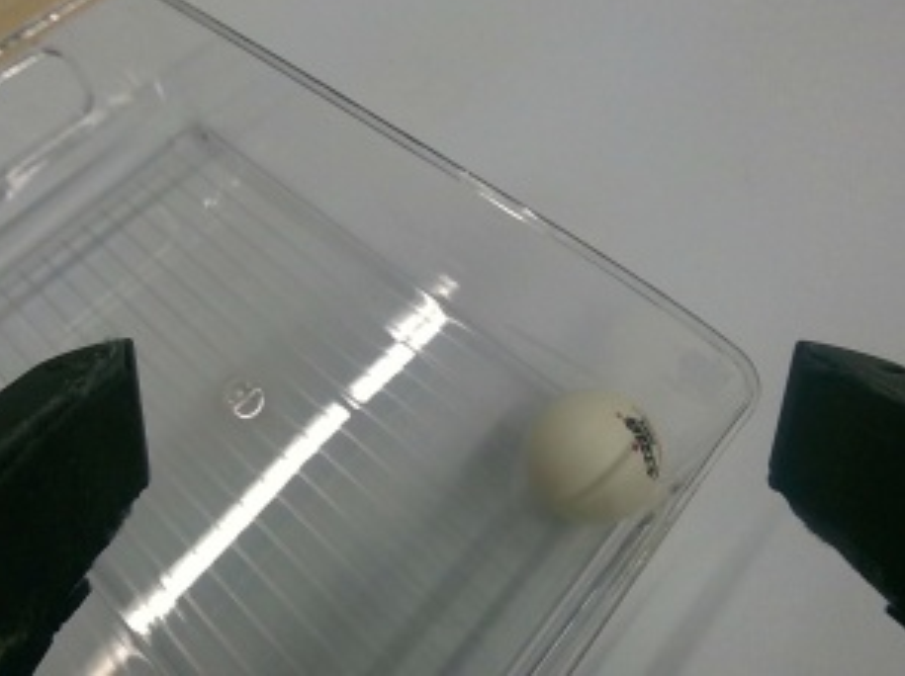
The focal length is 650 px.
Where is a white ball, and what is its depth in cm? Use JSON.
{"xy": [597, 455], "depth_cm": 17.7}
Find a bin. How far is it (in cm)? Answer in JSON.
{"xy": [396, 155], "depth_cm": 29.2}
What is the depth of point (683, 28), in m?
0.316
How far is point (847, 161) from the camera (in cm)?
27.2
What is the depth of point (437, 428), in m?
0.228
